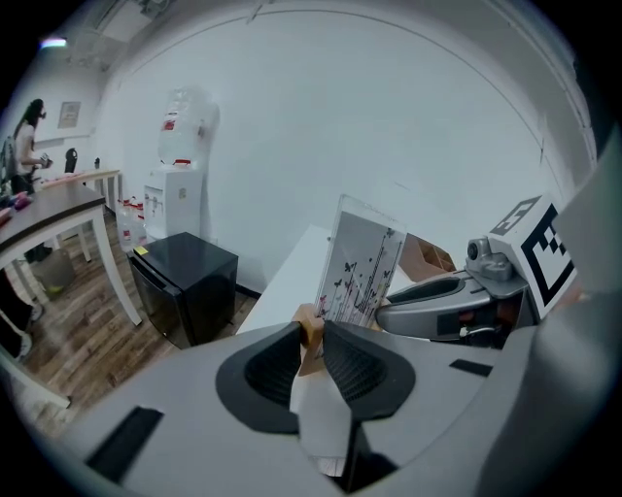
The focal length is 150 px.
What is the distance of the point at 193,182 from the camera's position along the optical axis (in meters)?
0.719

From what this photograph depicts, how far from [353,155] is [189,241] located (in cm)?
98.5

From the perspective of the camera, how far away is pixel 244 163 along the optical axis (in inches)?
28.63

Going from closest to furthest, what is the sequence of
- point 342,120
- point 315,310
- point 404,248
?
1. point 315,310
2. point 404,248
3. point 342,120

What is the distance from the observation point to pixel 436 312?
0.088 metres

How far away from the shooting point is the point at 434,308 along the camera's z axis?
0.297ft

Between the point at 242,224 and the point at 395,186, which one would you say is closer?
the point at 395,186

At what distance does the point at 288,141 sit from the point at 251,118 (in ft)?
0.886

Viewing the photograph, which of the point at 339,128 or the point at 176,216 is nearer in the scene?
the point at 339,128

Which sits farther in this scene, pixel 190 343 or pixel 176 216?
pixel 176 216

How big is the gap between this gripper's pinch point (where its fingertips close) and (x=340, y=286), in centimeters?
2.9

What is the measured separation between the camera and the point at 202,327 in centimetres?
56.4

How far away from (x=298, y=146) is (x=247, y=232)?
0.594 meters

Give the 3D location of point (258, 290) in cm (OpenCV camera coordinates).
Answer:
(-40.6, 31.9, 108.3)

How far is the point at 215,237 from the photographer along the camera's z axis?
95.1 cm

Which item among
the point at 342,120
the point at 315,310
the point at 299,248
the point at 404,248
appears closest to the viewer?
the point at 315,310

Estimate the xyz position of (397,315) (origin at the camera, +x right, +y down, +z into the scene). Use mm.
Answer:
(77, 58, 111)

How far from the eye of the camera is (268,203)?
0.801 meters

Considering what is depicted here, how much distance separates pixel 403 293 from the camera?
0.154 m

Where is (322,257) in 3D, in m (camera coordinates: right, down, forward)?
(0.030, 0.020, 0.370)

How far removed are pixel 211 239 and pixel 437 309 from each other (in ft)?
3.974

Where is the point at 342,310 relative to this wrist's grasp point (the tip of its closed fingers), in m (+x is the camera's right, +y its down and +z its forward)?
(0.018, -0.004, 0.003)

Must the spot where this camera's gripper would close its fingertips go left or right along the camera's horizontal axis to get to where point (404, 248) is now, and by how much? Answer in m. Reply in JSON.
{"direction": "right", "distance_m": 0.333}

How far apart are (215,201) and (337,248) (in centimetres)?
103.2

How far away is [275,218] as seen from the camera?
834 millimetres

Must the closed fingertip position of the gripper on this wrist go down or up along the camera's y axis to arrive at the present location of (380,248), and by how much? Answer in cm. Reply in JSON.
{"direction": "up", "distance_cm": 5.4}

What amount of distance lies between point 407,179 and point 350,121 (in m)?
0.407
